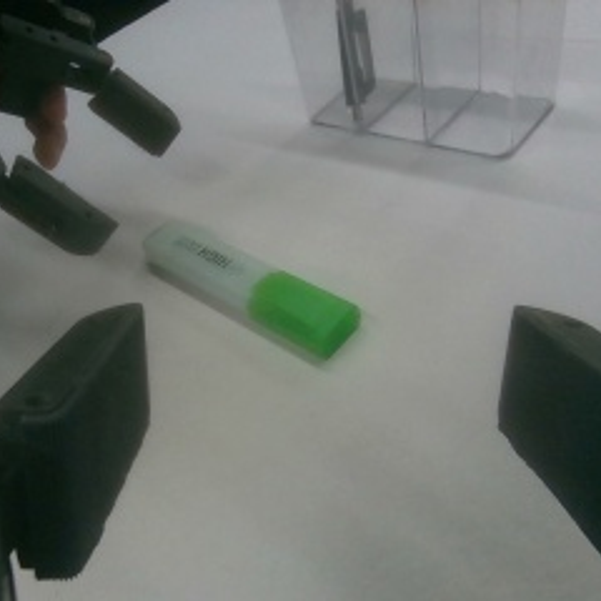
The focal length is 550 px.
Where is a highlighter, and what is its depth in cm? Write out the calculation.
Position in the image: (254, 291)
Endpoints: (236, 313), (262, 262)
Size in the image = sqrt((262 - 236)^2 + (313 - 262)^2) = 57 px
Physical size ≈ 2.4 cm
Depth = focal length * physical size / size in the image = 550 * 2.4 / 57 = 23.2 cm
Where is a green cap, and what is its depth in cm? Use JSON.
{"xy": [314, 319], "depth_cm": 20.4}
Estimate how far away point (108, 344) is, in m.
0.080
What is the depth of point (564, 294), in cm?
19.9
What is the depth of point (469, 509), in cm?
15.5
